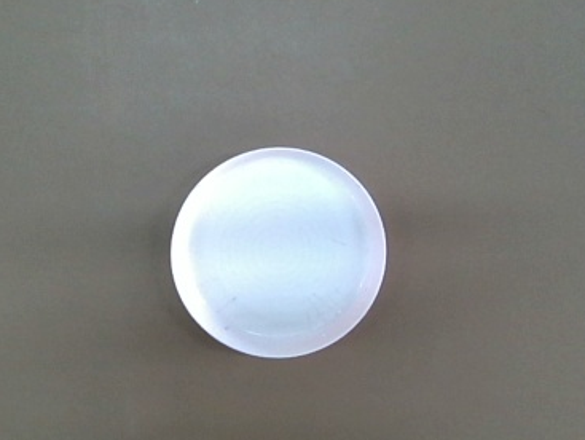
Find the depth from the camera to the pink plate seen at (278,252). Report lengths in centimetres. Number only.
54.5

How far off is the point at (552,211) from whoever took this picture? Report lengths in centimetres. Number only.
55.8

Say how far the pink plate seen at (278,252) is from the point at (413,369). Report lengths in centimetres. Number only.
16.8

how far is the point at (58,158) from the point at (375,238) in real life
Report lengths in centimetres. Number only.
28.1

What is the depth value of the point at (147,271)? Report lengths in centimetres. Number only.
54.0

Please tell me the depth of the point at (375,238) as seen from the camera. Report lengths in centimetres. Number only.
53.8

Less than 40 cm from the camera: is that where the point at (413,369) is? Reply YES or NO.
NO.

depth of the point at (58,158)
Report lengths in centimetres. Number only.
51.9

